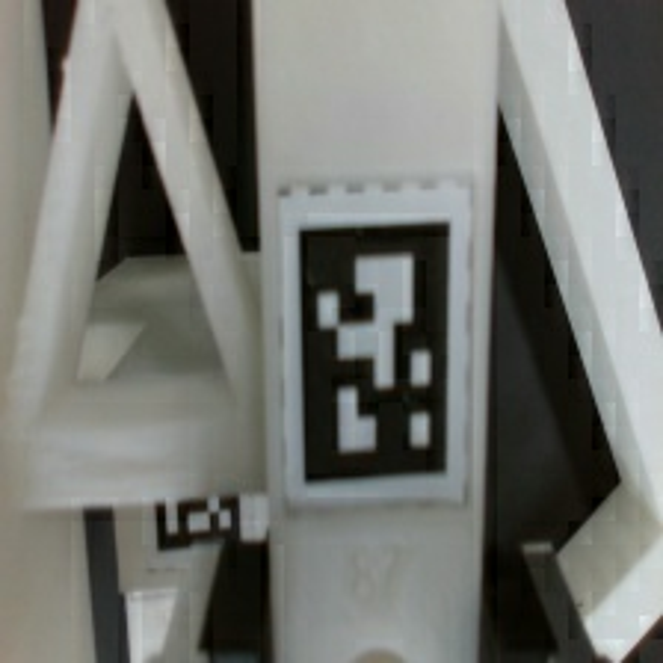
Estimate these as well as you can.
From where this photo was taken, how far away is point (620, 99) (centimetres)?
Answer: 20.6
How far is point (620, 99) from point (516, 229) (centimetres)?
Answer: 5.4
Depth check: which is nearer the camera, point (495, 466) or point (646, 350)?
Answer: point (646, 350)
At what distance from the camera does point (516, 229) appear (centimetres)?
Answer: 21.0
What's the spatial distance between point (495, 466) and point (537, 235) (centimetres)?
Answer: 6.4
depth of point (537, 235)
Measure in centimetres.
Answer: 21.1
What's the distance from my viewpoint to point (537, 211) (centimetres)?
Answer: 20.7
